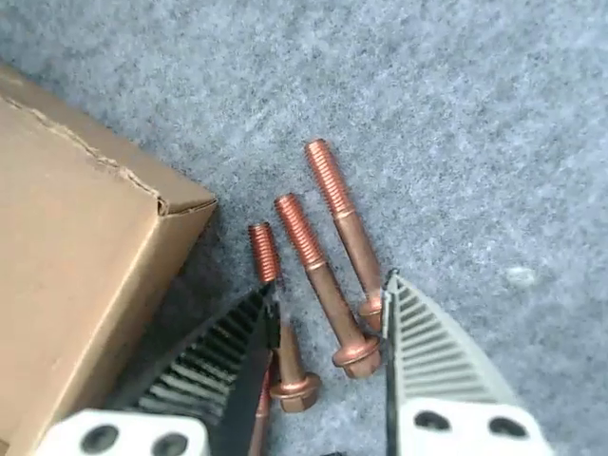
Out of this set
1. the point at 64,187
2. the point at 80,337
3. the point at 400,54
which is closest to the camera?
the point at 80,337

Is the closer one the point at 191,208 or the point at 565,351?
the point at 191,208

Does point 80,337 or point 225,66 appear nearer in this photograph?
point 80,337

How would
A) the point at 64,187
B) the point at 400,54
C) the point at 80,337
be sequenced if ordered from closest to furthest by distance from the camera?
1. the point at 80,337
2. the point at 400,54
3. the point at 64,187

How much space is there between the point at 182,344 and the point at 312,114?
0.097 meters

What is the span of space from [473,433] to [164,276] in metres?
0.116

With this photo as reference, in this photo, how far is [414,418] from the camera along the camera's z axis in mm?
76

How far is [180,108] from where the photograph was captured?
16.5 cm

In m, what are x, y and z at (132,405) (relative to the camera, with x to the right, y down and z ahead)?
(-0.032, 0.033, 0.081)

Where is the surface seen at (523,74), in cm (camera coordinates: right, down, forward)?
(7.8, -5.4, 15.1)

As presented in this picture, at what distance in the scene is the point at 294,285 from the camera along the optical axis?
0.567 feet

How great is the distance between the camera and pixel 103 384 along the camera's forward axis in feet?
0.516

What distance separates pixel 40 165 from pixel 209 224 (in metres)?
0.073

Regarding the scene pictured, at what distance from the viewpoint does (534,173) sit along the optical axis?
157 mm

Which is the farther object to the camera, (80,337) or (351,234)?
(351,234)

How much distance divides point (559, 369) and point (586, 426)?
0.028 m

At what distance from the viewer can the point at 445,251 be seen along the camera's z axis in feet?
0.538

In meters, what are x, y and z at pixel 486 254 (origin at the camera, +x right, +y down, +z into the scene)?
(0.069, 0.010, 0.163)

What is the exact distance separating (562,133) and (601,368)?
9.2 centimetres

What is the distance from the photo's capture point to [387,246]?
0.166 metres

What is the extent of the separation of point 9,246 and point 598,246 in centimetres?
23.4

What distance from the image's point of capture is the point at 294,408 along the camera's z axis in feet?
0.558

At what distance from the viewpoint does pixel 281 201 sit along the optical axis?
162 millimetres
